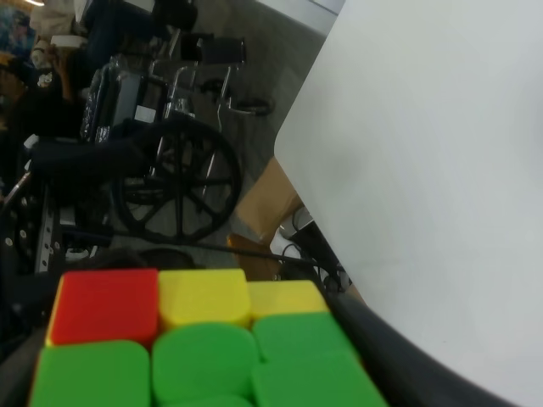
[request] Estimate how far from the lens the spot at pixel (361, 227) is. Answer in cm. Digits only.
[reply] 40.5
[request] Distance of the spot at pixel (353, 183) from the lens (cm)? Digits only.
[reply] 41.5
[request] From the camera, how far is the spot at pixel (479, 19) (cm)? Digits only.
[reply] 32.8
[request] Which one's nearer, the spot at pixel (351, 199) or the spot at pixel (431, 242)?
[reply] spot at pixel (431, 242)
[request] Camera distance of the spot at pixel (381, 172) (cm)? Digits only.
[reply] 39.0
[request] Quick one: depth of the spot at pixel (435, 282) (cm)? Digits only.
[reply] 34.2
